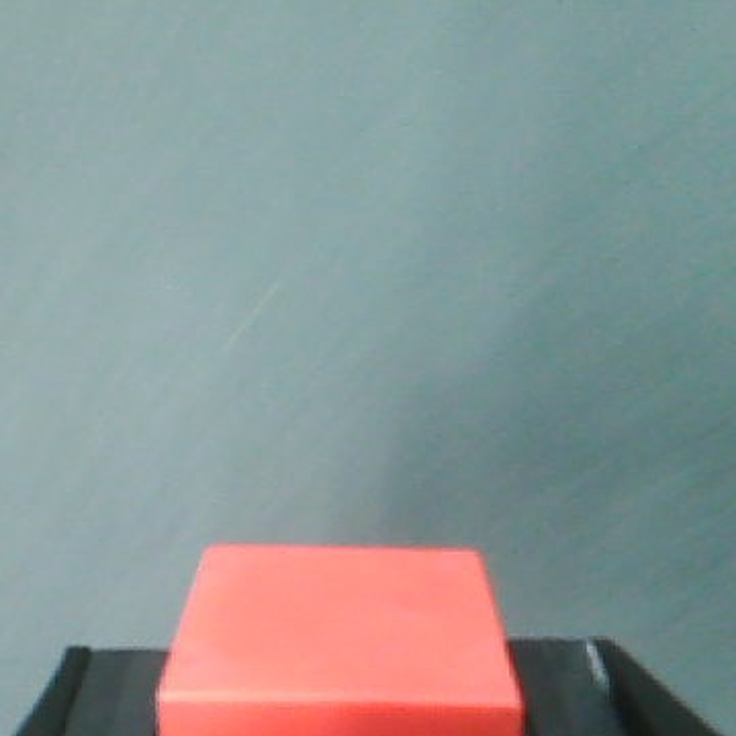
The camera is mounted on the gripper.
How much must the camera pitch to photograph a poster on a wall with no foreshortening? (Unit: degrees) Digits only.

72

